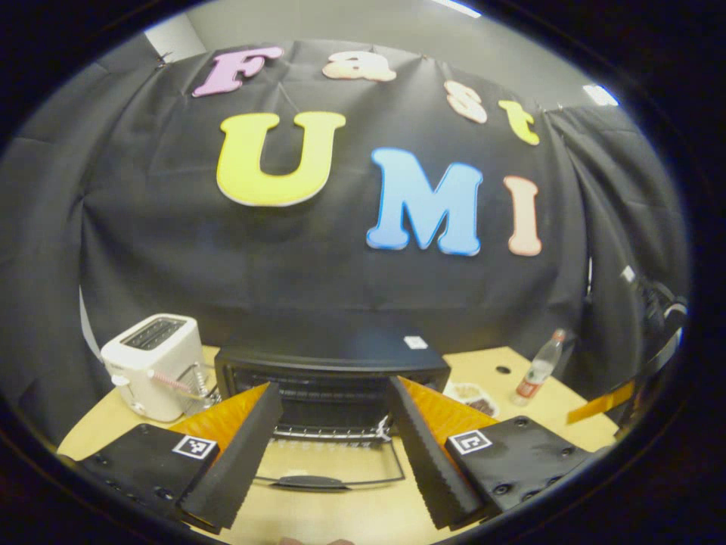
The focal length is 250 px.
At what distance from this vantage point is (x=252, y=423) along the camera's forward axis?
0.083 meters

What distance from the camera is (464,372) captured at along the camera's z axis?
60.5 cm

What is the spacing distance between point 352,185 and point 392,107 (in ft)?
1.081

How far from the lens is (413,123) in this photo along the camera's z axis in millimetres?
574

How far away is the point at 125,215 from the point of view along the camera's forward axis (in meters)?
0.435

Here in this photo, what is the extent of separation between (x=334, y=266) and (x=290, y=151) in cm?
36.5

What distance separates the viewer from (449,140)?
602mm

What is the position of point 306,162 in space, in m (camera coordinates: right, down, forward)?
(-0.133, -0.318, 0.542)

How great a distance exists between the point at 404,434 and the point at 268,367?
9.40 inches

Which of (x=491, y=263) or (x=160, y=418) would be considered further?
(x=491, y=263)

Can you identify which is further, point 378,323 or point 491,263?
point 491,263

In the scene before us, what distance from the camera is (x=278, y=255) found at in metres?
0.572

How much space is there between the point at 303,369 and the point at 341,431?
7.17 inches

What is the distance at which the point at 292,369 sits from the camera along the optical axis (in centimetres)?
28.3

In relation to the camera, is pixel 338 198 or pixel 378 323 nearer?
pixel 378 323

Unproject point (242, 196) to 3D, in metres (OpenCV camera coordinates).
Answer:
(-0.293, -0.220, 0.521)

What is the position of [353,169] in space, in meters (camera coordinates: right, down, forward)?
(-0.016, -0.299, 0.571)

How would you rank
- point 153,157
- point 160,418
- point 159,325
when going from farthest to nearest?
point 153,157
point 159,325
point 160,418

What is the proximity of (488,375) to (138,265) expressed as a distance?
1.102 m

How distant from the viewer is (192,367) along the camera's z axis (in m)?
0.350

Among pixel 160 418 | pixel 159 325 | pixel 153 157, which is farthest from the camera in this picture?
pixel 153 157

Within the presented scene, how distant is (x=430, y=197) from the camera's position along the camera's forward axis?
62.2cm

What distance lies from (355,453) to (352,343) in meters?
0.234
